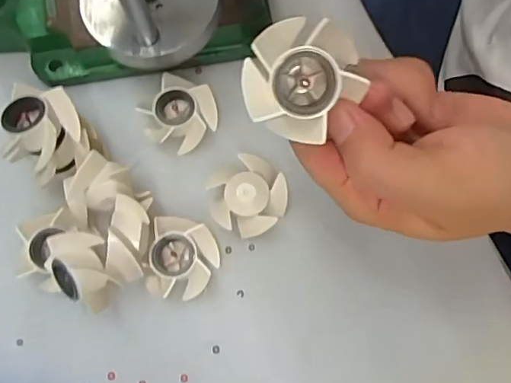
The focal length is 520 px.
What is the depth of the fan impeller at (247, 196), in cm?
29.0
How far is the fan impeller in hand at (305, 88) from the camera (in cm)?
19.3
